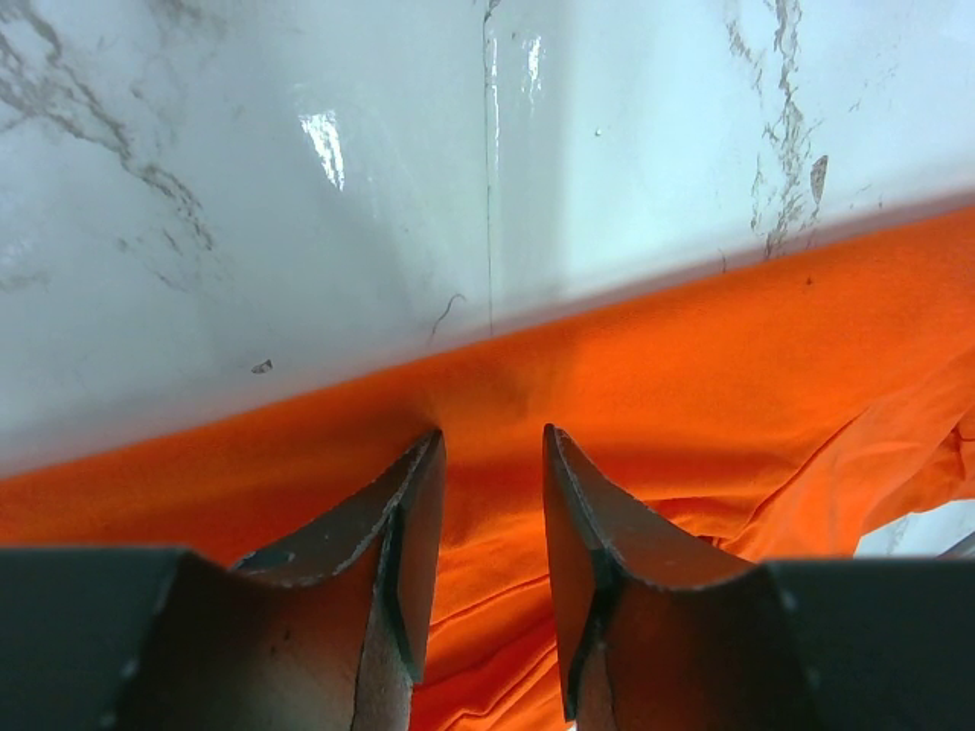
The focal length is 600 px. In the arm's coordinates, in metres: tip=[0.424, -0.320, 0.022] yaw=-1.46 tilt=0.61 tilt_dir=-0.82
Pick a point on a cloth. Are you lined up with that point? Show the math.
Cloth: at (783, 402)
Spot straight below the gripper: (480, 432)
Error right in the picture ≈ 0.112 m
Error up in the picture ≈ -0.022 m, after correcting for the viewing angle (in raw pixels, the point is above the landing spot)
Picture right, in the arm's axes = (cos(yaw), sin(yaw)) = (cos(-1.46), sin(-1.46)) = (0.111, -0.994)
Picture up, in the arm's axes = (-sin(yaw), cos(yaw)) = (0.994, 0.111)
Move = error right × picture right + error up × picture up = 0.112 × (0.111, -0.994) + (-0.022) × (0.994, 0.111) = (-0.009, -0.114) m
Goal = tip + move = (0.424, -0.320) + (-0.009, -0.114) = (0.415, -0.434) m
Distance to move = √((-0.009)² + (-0.114)²) = 0.114 m
Lined up (within 0.02 m)? 0.114 ≥ 0.02, so no
